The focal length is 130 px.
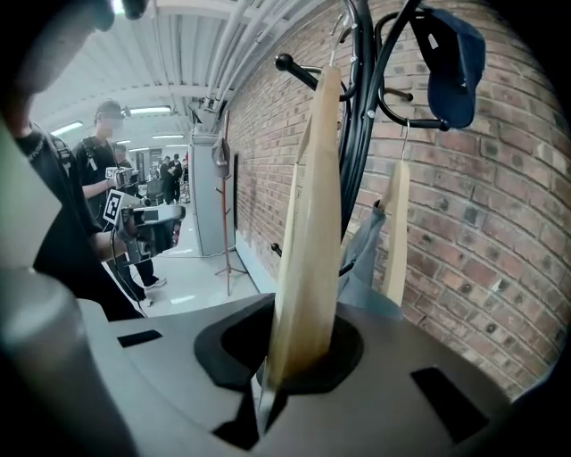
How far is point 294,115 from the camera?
639 mm

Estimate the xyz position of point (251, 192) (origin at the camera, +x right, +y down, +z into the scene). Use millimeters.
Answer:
(-341, -347, 1329)

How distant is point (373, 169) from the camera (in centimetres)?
38.1

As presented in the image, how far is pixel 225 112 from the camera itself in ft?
7.10

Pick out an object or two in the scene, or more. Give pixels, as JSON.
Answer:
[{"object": "grey-blue garment", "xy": [362, 259]}, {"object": "navy cap", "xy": [455, 62]}]

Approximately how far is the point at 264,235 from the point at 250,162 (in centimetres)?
74.7

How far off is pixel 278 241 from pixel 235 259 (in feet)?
3.78

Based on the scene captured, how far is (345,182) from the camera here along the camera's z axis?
0.611 feet

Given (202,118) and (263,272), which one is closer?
(263,272)

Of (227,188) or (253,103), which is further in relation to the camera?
(227,188)

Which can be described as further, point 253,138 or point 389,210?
point 253,138

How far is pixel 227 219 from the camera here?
183.0 centimetres

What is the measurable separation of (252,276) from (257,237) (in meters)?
0.53

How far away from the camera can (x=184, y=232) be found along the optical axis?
2298 millimetres

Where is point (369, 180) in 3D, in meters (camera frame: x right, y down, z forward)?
(0.290, -0.155, 0.401)

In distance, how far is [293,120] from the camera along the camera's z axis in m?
0.65

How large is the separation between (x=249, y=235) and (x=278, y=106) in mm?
1281

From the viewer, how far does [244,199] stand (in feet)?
5.01
